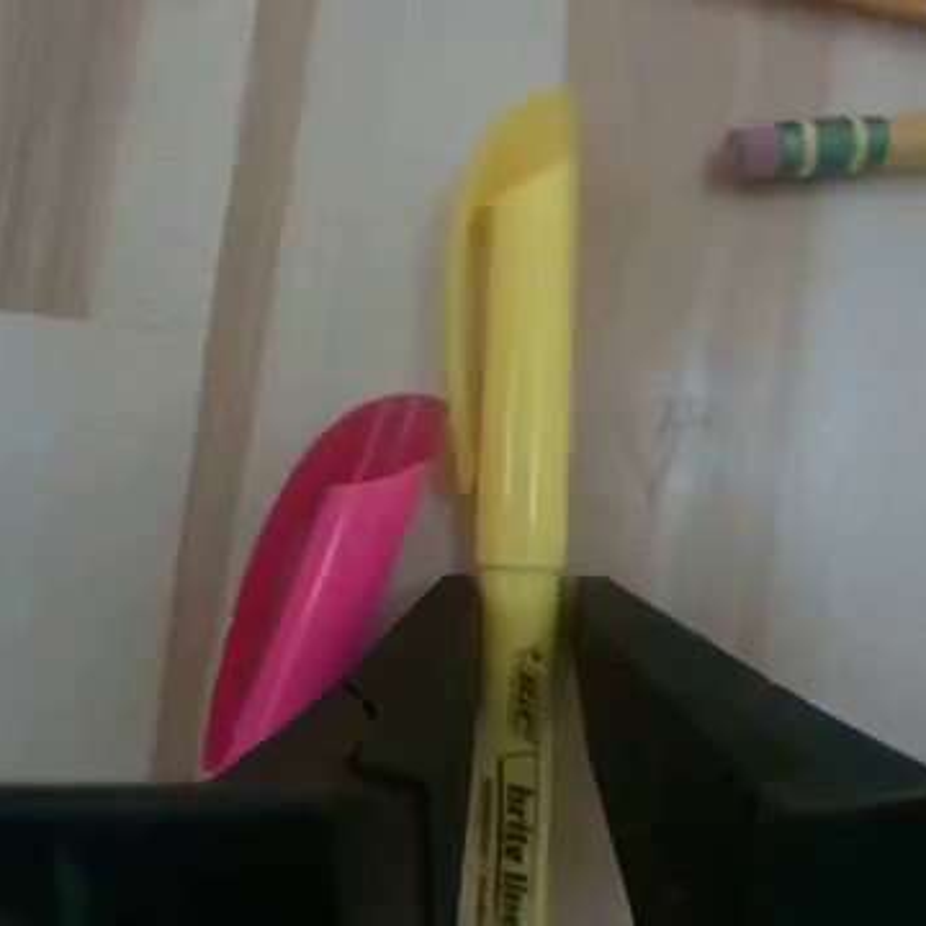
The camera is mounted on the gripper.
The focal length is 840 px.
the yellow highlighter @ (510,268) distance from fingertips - 44 mm
